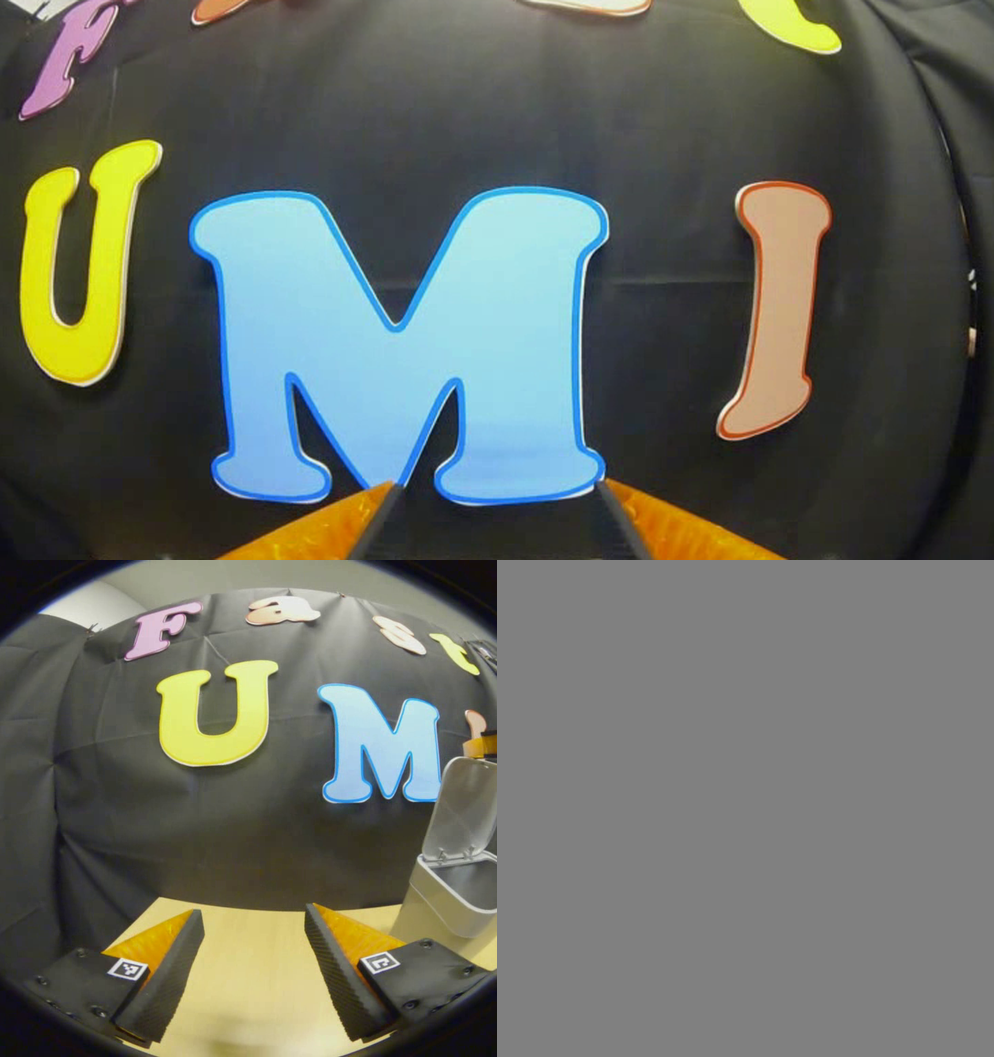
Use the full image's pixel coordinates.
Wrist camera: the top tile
distance from camera to the point at (329, 74)?
A. 34.5 cm
B. 17.5 cm
C. 68.0 cm

A.

How much distance separates the camera from the point at (319, 308)?
A. 44.7 cm
B. 21.5 cm
C. 31.0 cm

C.

camera to the point at (677, 7) distance pls
A. 79.0 cm
B. 38.6 cm
C. 18.8 cm

B.

Is the point at (661, 369) less than 80 cm from the camera?
A. Yes
B. No

A.

Is the point at (640, 23) or the point at (133, 219) the nearer one?
A. the point at (133, 219)
B. the point at (640, 23)

A.

